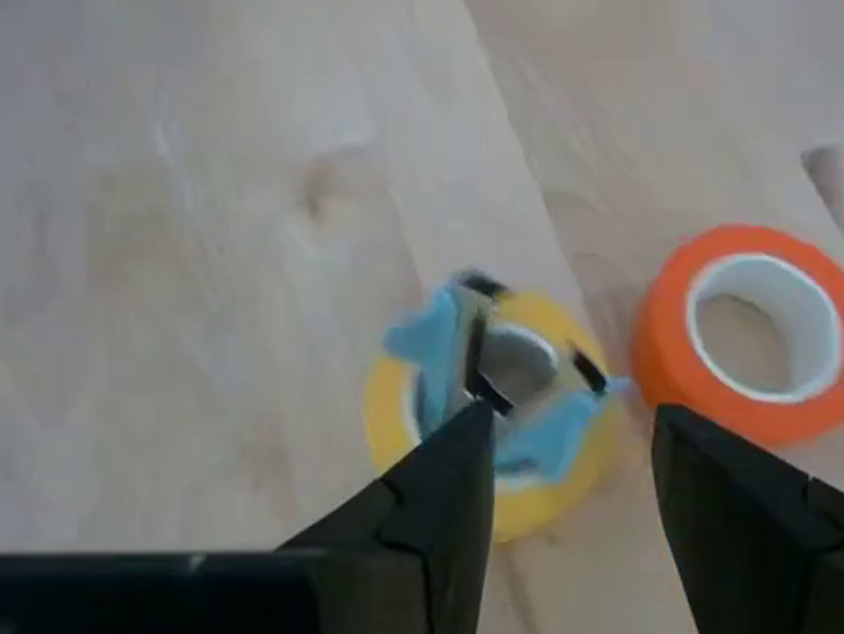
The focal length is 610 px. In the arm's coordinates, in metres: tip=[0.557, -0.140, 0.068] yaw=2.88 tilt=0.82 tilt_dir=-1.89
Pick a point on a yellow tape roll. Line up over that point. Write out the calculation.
Yellow tape roll: pixel (531, 499)
Spot straight below the gripper: (551, 456)
Error right in the image ≈ -0.003 m
Error up in the image ≈ -0.007 m
Image right, in the arm's axes = (cos(yaw), sin(yaw)) = (cos(2.88), sin(2.88)) = (-0.966, 0.259)
Image up, in the arm's axes = (-sin(yaw), cos(yaw)) = (-0.259, -0.966)
Move = error right × image right + error up × image up = -0.003 × (-0.966, 0.259) + (-0.007) × (-0.259, -0.966) = (0.005, 0.006) m
Target = tip + move = (0.557, -0.140) + (0.005, 0.006) = (0.562, -0.134) m
Length of the move = √(0.005² + 0.006²) = 0.008 m
Already lined up (within 0.02 m)? 0.008 < 0.02, so yes
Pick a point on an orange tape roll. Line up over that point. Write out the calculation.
Orange tape roll: pixel (747, 262)
Spot straight below the gripper: (551, 456)
Error right in the image ≈ 0.058 m
Error up in the image ≈ 0.058 m
Image right, in the arm's axes = (cos(yaw), sin(yaw)) = (cos(2.88), sin(2.88)) = (-0.966, 0.259)
Image up, in the arm's axes = (-sin(yaw), cos(yaw)) = (-0.259, -0.966)
Move = error right × image right + error up × image up = 0.058 × (-0.966, 0.259) + 0.058 × (-0.259, -0.966) = (-0.071, -0.041) m
Target = tip + move = (0.557, -0.140) + (-0.071, -0.041) = (0.486, -0.181) m
Length of the move = √((-0.071)² + (-0.041)²) = 0.082 m
Already lined up (within 0.02 m)? 0.082 ≥ 0.02, so no
